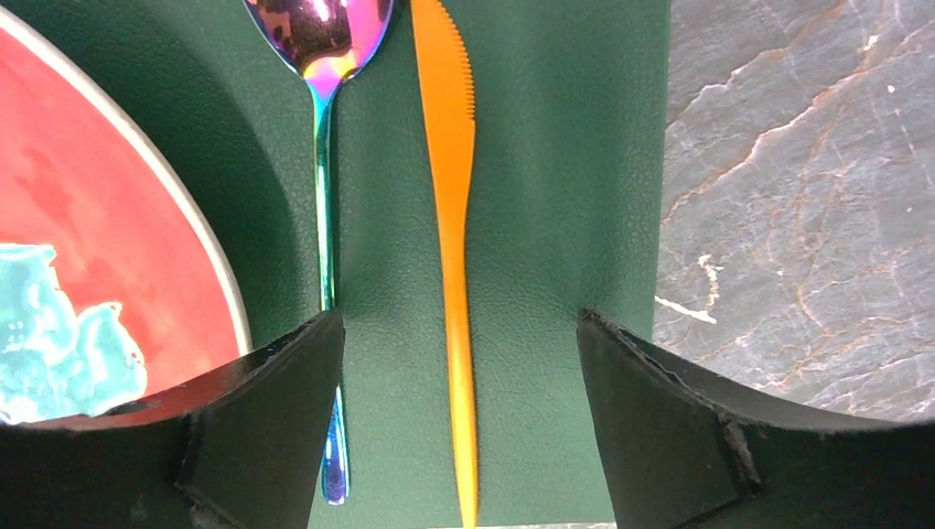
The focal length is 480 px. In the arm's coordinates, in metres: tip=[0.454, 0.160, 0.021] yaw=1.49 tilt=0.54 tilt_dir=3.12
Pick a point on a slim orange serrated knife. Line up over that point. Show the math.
Slim orange serrated knife: pixel (445, 77)
Going straight down, the gripper lands at: (460, 312)
Error right in the picture ≈ -0.004 m
Error up in the picture ≈ 0.070 m
Picture right, in the arm's axes = (cos(yaw), sin(yaw)) = (cos(1.49), sin(1.49)) = (0.081, 0.997)
Picture up, in the arm's axes = (-sin(yaw), cos(yaw)) = (-0.997, 0.081)
Move = error right * picture right + error up * picture up = -0.004 * (0.081, 0.997) + 0.070 * (-0.997, 0.081) = (-0.070, 0.002) m
Target = tip + move = (0.454, 0.160) + (-0.070, 0.002) = (0.384, 0.162) m
Length of the move = sqrt((-0.070)^2 + 0.002^2) = 0.070 m
Lined up to begin with (within 0.02 m)? 0.070 >= 0.02, so no
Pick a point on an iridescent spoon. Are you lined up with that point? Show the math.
Iridescent spoon: pixel (325, 33)
Going straight down, the gripper lands at: (460, 312)
Error right in the picture ≈ -0.034 m
Error up in the picture ≈ 0.081 m
Picture right, in the arm's axes = (cos(yaw), sin(yaw)) = (cos(1.49), sin(1.49)) = (0.081, 0.997)
Picture up, in the arm's axes = (-sin(yaw), cos(yaw)) = (-0.997, 0.081)
Move = error right * picture right + error up * picture up = -0.034 * (0.081, 0.997) + 0.081 * (-0.997, 0.081) = (-0.084, -0.027) m
Target = tip + move = (0.454, 0.160) + (-0.084, -0.027) = (0.370, 0.133) m
Length of the move = sqrt((-0.084)^2 + (-0.027)^2) = 0.088 m
Lined up (within 0.02 m)? 0.088 >= 0.02, so no
